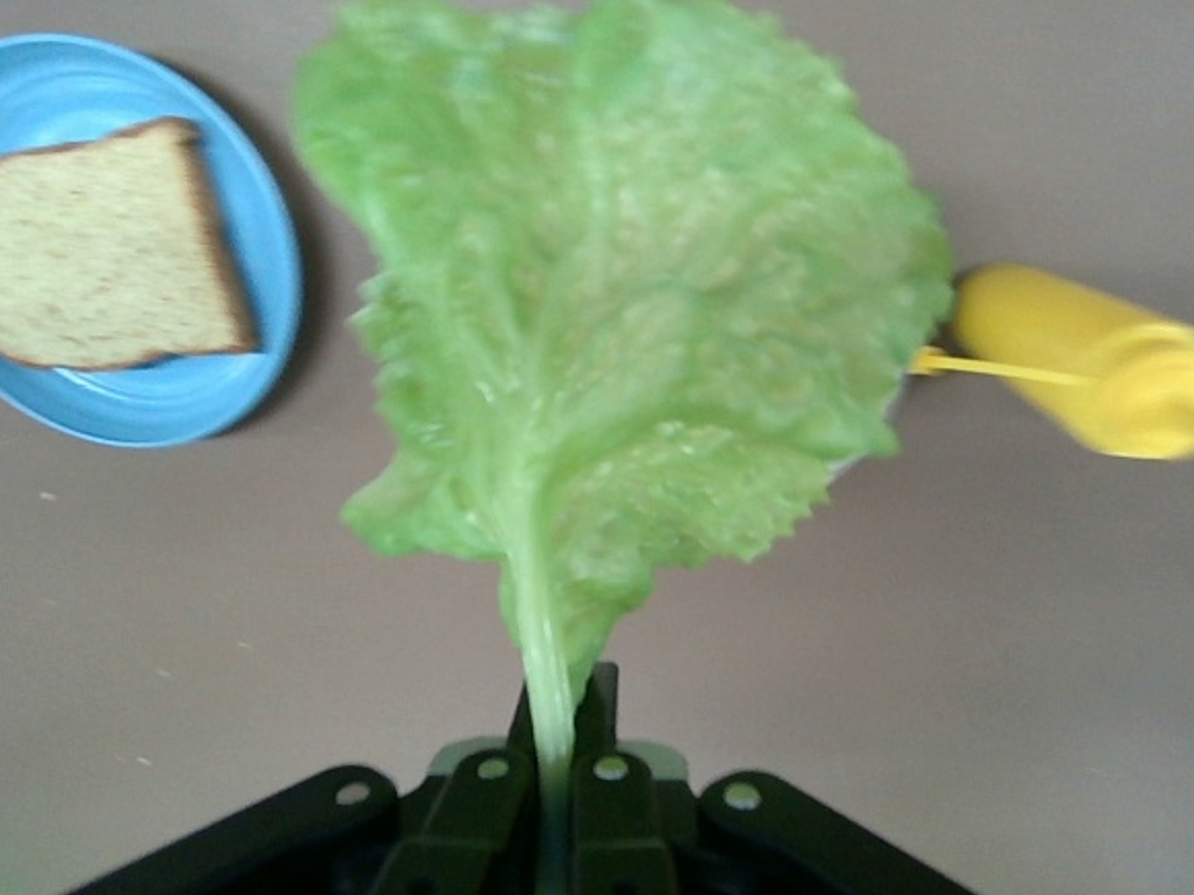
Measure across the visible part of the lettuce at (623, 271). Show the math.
Real size ≈ 10.9 cm
Edge pixels: (397, 437), (853, 104)
Size in the image = √((853 − 397)² + (437 − 104)²) = 565 px
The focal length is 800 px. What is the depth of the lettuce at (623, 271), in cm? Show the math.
Depth = focal length × real size ÷ size in the image = 800 × 10.9 ÷ 565 = 15.4 cm
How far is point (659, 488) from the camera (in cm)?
15.5
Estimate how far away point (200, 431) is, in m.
0.412
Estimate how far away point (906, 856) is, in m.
0.098
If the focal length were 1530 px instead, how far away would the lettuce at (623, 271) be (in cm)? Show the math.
Depth = focal length × real size ÷ size in the image = 1530 × 10.9 ÷ 565 = 29.5 cm
